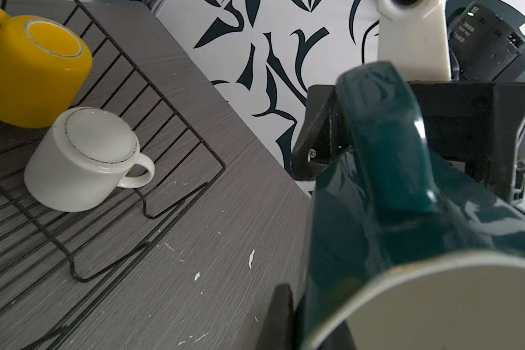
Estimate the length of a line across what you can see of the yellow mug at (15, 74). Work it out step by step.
Physical size ≈ 11.7 cm
Edges: (2, 121), (33, 16)
Apparent size = sqrt((33 - 2)^2 + (121 - 16)^2) = 109 px
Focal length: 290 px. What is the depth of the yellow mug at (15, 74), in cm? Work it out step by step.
Distance from the camera = focal length * physical size / apparent size = 290 * 11.7 / 109 = 31.1 cm
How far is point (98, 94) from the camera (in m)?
0.485
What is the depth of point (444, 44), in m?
0.174
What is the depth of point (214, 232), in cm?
49.5
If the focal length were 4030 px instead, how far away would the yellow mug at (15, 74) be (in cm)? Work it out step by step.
Distance from the camera = focal length * physical size / apparent size = 4030 * 11.7 / 109 = 432.6 cm
